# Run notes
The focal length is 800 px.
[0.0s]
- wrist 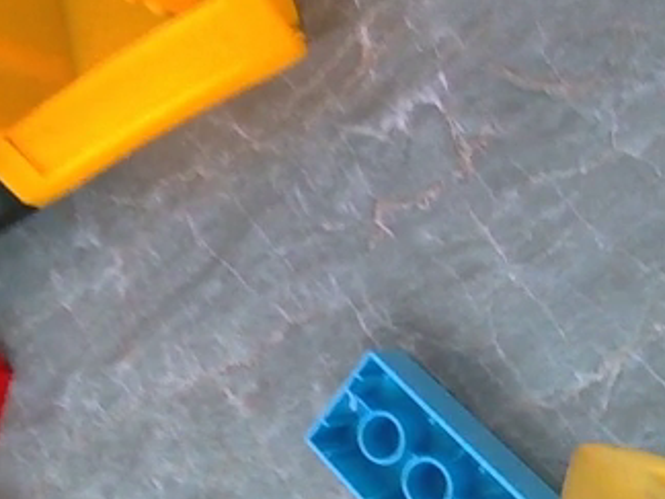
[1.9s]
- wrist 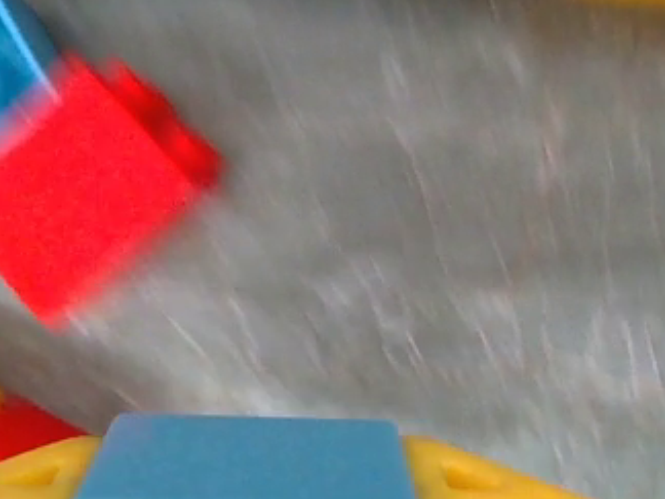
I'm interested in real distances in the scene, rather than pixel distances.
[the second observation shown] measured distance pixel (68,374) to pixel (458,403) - 8.5 cm
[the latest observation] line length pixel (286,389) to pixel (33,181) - 6.9 cm
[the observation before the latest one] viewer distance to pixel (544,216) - 21.7 cm
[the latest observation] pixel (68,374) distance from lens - 17.6 cm
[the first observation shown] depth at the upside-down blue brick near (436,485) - 20.8 cm
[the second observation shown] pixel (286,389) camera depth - 17.4 cm
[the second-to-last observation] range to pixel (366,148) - 24.6 cm
